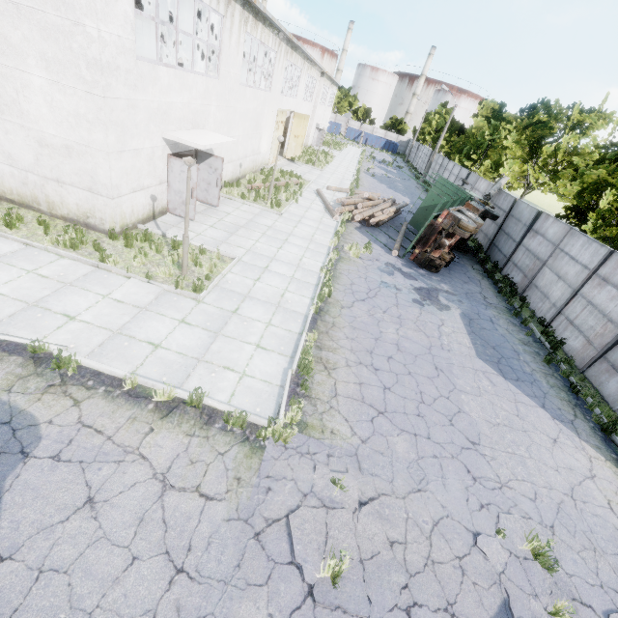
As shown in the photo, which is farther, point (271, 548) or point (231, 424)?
point (231, 424)

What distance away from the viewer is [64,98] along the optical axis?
8.16 m

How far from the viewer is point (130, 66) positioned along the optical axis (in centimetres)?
852

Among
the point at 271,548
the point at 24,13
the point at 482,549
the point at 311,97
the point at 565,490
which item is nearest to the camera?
the point at 271,548

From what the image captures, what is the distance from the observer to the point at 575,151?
20.9m

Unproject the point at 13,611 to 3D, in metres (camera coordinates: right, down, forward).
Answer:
(-3.24, 3.31, 3.38)

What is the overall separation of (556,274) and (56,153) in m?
19.1

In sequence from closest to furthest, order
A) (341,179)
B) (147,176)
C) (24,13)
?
(24,13)
(147,176)
(341,179)

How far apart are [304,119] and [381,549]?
32.4m

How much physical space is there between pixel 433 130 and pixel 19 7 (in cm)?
6629

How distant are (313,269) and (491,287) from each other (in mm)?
9923

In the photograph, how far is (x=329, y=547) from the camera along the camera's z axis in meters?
4.64

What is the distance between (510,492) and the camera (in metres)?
6.25

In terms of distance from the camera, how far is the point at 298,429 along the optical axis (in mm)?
6156

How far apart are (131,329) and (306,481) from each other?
200 inches

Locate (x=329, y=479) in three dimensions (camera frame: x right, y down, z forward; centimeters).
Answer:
(37, 301, 546)

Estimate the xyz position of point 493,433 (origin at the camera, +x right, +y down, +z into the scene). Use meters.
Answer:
(4.48, 3.01, 7.48)

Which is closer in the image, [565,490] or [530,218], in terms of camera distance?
[565,490]

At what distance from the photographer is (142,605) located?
12.0 ft

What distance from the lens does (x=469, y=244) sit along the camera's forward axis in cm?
2161

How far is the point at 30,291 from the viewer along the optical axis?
7258 millimetres

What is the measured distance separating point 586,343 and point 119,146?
16.8m

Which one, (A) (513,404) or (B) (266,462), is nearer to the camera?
(B) (266,462)
